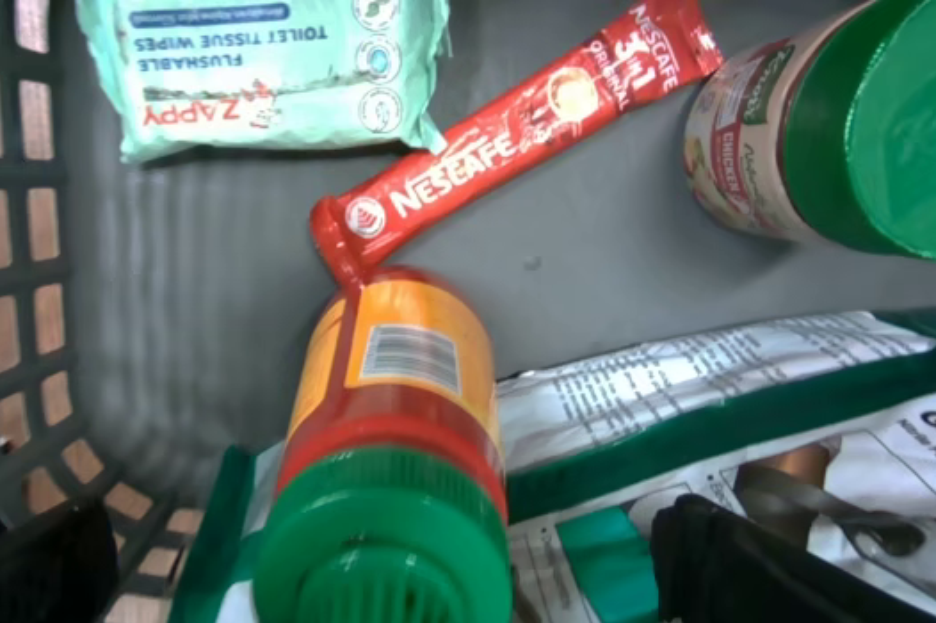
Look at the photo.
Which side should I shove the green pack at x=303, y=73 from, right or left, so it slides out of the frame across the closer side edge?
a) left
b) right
b
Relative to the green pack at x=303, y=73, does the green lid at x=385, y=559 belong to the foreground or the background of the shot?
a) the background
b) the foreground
b
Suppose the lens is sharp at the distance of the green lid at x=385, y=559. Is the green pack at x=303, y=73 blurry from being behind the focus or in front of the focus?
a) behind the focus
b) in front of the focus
a
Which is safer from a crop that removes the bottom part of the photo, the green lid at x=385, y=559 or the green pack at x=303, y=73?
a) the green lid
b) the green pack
b
